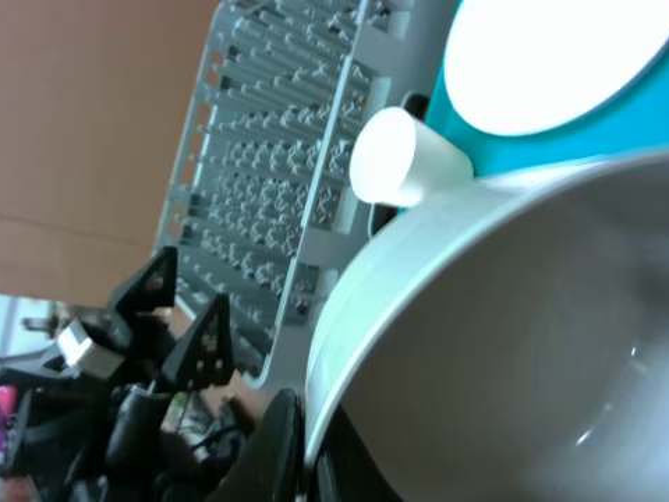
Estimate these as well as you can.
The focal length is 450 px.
the point at x=245, y=478 / the point at x=255, y=342 distance (millimeters): 488
lens-to-point at x=245, y=478 distance (millimeters): 59
the point at x=255, y=260 distance from viewpoint (millimeters): 627
Euclidean distance the point at x=57, y=223 to the point at x=232, y=455 (millimeters): 574
